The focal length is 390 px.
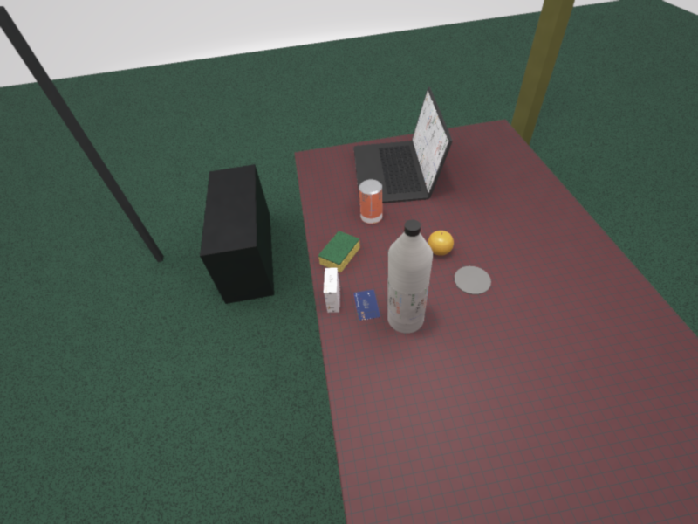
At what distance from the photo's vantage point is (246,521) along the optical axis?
4.904 ft

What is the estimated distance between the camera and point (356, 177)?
1.331 meters

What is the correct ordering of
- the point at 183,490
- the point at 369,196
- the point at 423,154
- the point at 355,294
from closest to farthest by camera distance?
the point at 355,294 → the point at 369,196 → the point at 423,154 → the point at 183,490

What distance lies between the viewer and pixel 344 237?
3.583ft

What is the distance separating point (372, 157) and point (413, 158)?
5.56 inches

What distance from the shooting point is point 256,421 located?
5.723 ft

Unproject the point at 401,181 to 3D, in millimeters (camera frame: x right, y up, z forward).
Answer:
(174, 267, 1282)

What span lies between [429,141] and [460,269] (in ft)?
1.498

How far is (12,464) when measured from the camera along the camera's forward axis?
169.6 centimetres

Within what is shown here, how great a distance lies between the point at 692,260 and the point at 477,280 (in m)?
1.962

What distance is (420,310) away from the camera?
0.865 meters

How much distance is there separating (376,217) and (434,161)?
0.825ft

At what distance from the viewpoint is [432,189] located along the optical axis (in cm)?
119.7

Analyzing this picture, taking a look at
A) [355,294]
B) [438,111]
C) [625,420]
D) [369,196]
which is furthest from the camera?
[438,111]

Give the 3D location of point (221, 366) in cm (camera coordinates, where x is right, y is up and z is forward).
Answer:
(-63.8, -52.0, 193.6)

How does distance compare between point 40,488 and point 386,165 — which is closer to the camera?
point 386,165

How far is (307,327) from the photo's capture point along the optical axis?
80.63 inches

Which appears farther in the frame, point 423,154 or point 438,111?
point 423,154

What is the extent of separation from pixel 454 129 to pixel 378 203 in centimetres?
59.4

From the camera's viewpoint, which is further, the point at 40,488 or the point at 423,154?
the point at 40,488

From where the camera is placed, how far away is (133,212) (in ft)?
7.067

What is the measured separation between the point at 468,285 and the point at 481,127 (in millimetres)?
781

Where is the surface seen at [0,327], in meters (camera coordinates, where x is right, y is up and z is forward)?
(-1.969, -0.367, 2.191)
